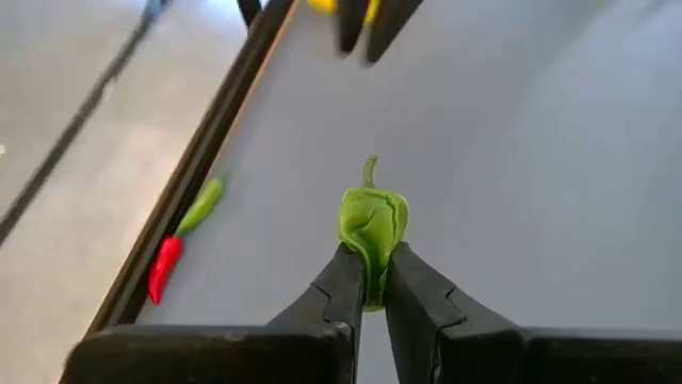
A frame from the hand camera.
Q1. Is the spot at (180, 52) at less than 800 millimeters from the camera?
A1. nope

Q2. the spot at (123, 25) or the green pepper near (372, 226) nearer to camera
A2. the green pepper near (372, 226)

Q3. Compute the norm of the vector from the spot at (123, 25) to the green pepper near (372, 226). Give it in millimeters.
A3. 2144 millimeters

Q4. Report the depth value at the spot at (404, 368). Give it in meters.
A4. 0.080 meters

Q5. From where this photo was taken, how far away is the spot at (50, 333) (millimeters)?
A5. 1117 millimeters

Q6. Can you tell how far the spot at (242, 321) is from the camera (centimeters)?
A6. 26.4 centimeters

